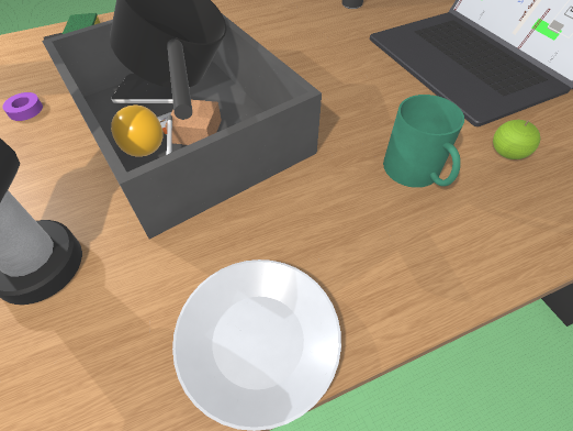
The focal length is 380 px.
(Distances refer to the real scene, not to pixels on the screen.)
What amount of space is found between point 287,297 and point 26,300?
32.4cm

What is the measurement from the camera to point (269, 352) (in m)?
0.44

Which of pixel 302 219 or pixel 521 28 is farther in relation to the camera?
pixel 521 28

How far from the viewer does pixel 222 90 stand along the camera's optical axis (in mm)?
733

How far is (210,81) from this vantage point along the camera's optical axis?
75.1 cm

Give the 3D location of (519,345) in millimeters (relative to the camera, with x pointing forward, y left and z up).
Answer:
(1216, -725, -403)

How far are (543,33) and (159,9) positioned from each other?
2.414ft

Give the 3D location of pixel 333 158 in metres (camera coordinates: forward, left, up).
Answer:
(0.626, -0.077, 0.094)

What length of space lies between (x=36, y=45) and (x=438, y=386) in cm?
139.5

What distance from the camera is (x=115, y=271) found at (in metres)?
0.50

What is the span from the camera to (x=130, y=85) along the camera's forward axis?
69.3cm

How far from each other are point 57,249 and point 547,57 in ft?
3.01

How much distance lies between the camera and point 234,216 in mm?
557

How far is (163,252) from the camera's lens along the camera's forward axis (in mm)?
521

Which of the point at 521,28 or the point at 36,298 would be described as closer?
the point at 36,298

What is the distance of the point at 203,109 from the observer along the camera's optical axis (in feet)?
2.08

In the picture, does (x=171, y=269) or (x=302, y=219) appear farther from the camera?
(x=302, y=219)

